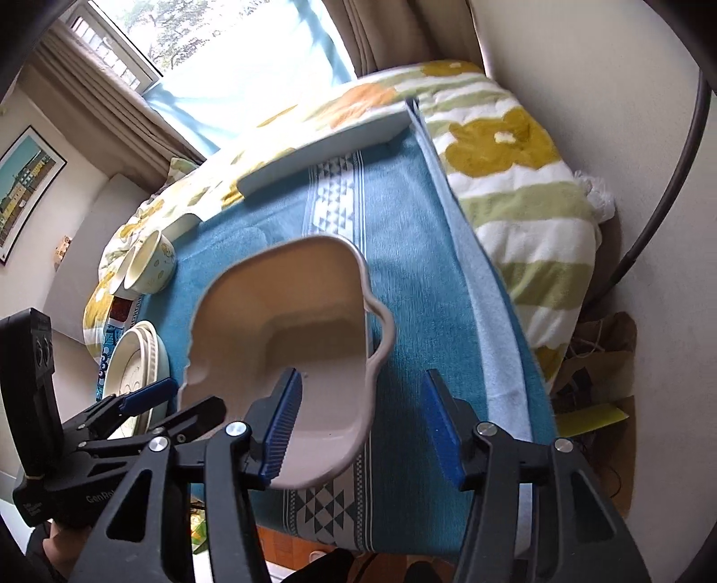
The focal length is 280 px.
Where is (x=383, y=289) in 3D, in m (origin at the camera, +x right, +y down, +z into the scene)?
(0.018, -0.014, 0.209)

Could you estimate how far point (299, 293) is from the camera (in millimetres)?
204

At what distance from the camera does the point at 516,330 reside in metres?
0.124

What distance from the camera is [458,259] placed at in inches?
7.50

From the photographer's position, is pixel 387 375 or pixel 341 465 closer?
pixel 341 465

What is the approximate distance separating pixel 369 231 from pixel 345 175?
0.337 feet

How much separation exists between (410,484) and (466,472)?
9.9 centimetres

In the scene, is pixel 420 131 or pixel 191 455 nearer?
pixel 191 455

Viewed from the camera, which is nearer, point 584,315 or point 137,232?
point 584,315

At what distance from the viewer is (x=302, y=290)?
0.662 ft

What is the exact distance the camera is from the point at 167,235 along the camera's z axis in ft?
1.360

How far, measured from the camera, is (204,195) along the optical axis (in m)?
0.912

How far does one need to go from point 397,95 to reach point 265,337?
2.733 feet

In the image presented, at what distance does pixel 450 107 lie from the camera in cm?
56.1

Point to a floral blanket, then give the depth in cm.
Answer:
(516,148), 41.5 cm

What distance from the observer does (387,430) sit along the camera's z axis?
0.162 metres

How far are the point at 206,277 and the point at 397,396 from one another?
29.1 cm

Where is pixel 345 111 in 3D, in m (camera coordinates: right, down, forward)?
(-0.045, -0.633, 0.732)
